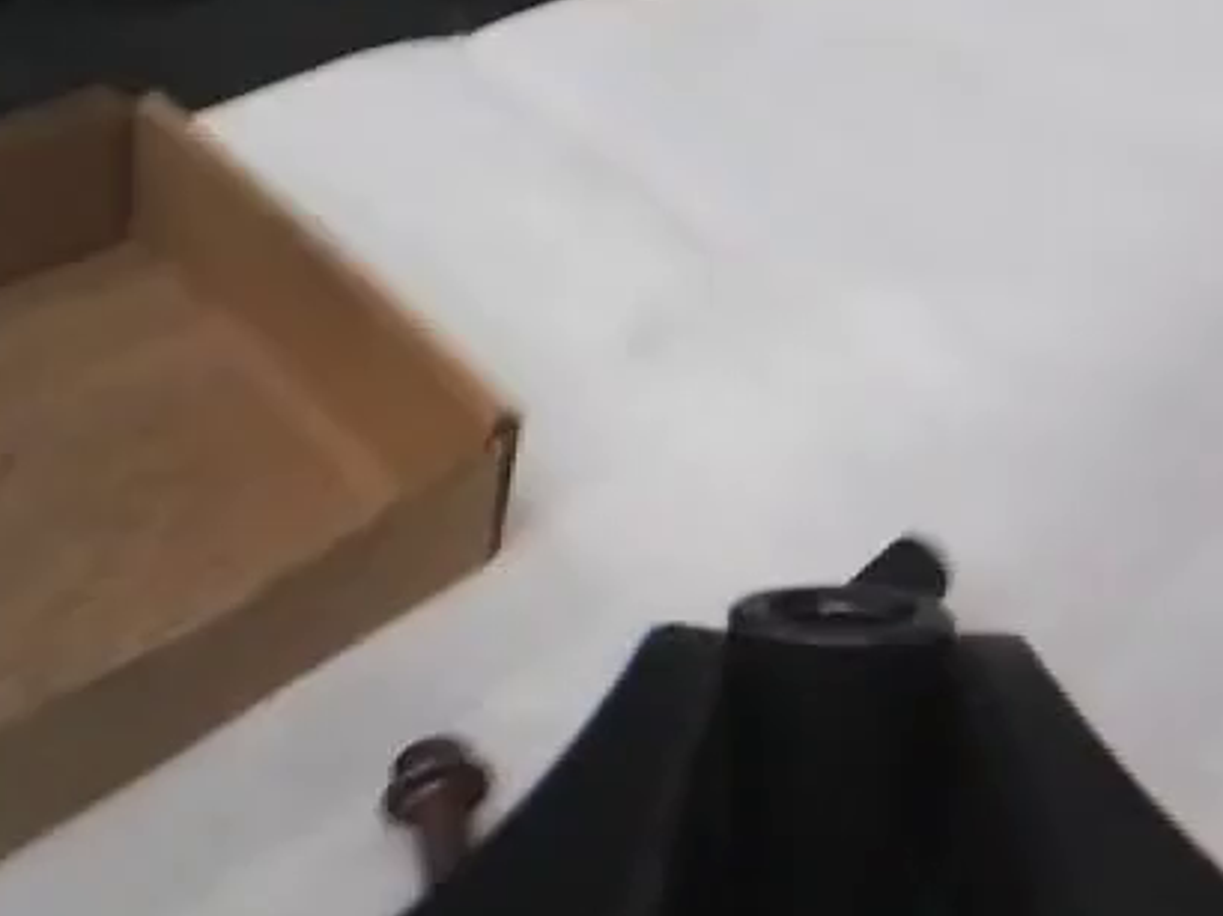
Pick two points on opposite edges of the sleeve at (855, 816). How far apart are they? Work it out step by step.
True size: about 1.6 cm
Edge pixels: (726, 816), (950, 816)
Size in pixels = 950 - 726 = 224 px
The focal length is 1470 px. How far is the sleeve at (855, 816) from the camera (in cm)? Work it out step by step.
Distance from the camera = focal length * true size / size in pixels = 1470 * 1.6 / 224 = 10.5 cm
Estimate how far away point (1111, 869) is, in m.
0.08
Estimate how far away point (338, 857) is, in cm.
27.9
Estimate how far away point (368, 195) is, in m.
0.43
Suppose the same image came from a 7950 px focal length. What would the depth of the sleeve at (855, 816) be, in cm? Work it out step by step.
Distance from the camera = focal length * true size / size in pixels = 7950 * 1.6 / 224 = 56.8 cm
